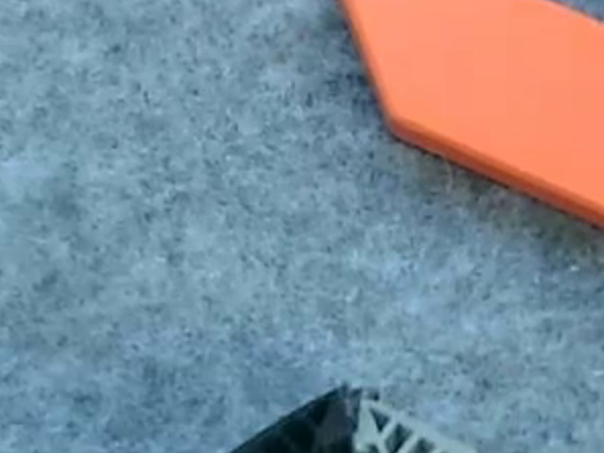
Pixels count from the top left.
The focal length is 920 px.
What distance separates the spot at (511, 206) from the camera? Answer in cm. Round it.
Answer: 13
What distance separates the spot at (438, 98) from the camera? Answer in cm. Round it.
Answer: 13
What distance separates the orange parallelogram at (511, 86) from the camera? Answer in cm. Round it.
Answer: 13
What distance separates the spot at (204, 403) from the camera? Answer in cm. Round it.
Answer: 13
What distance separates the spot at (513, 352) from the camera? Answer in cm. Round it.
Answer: 13
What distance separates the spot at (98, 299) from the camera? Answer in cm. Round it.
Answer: 14
